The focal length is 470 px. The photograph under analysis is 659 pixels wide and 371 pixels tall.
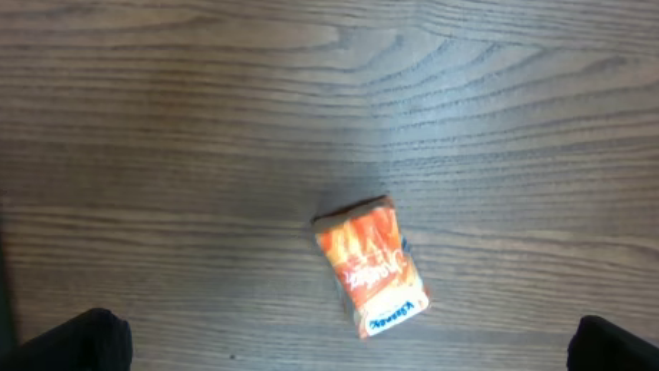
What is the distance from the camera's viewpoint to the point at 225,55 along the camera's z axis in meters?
0.285

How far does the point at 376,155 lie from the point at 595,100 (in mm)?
150

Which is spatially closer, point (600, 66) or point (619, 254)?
point (600, 66)

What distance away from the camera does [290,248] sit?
307mm

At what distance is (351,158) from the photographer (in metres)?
0.298

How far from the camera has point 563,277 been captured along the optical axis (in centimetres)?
31.7

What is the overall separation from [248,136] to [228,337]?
135mm

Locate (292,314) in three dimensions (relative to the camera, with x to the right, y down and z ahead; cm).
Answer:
(-2.4, 8.6, 31.5)

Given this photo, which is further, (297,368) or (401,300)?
(297,368)

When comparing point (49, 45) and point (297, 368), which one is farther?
point (297, 368)

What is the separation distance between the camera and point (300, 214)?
30.4 centimetres

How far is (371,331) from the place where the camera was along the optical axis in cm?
28.5

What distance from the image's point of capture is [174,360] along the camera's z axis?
318mm

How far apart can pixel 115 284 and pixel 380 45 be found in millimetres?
229

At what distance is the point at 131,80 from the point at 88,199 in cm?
8.0

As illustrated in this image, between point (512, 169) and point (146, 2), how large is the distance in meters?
0.252

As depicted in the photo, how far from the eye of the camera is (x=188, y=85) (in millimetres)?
288

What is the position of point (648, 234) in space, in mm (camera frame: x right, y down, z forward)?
(222, 34, 314)

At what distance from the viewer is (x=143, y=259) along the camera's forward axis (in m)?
0.305

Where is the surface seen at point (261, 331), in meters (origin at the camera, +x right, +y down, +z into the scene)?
(-0.045, 0.098, 0.316)

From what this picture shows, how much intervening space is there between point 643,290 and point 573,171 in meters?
0.104
